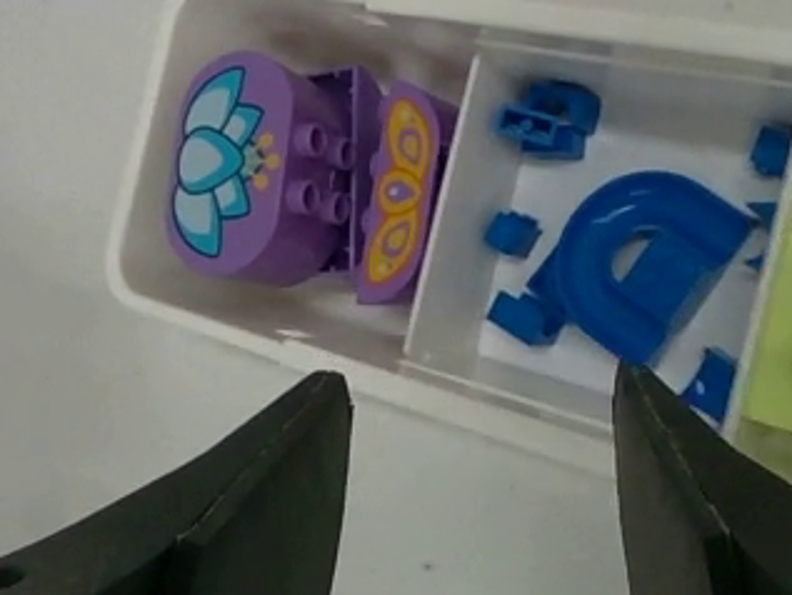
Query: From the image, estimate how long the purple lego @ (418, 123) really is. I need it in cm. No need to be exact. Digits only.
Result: 6
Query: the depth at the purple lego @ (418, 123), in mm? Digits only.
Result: 267
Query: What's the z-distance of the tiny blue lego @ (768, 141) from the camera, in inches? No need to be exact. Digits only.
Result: 10
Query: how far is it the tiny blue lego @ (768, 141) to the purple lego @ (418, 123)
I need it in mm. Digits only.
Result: 92
